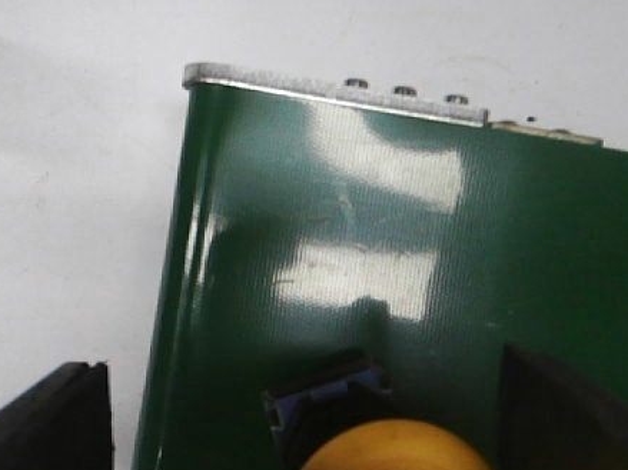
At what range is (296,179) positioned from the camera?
0.606 feet

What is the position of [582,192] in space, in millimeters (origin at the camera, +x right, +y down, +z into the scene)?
(72, -12, 191)

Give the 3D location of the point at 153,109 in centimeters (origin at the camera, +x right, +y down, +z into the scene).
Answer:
(-5.7, -4.5, 25.1)

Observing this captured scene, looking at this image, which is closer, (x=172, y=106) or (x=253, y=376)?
(x=253, y=376)

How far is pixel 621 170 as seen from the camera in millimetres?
192

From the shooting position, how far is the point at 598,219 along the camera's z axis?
0.628 feet

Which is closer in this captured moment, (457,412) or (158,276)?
(457,412)

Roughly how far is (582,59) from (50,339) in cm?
21.9

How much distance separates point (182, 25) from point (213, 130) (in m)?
0.087

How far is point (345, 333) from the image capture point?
185mm

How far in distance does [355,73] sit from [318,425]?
0.456 ft

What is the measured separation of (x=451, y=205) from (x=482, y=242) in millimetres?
13

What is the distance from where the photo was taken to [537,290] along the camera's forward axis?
0.623 ft

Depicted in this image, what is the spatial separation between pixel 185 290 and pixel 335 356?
43 mm

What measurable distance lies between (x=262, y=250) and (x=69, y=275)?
0.096m

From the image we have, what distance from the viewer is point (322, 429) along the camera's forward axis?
16.7 centimetres

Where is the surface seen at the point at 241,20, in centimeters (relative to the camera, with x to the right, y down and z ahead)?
(-2.6, -7.8, 25.5)

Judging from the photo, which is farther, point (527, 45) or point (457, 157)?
point (527, 45)

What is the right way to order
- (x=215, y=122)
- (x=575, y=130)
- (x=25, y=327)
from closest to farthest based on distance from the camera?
(x=215, y=122) < (x=25, y=327) < (x=575, y=130)

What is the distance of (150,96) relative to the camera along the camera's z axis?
25.1cm

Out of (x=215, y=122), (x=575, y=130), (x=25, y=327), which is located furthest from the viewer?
(x=575, y=130)

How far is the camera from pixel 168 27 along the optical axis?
0.827 feet

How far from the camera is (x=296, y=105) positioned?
18.4 centimetres
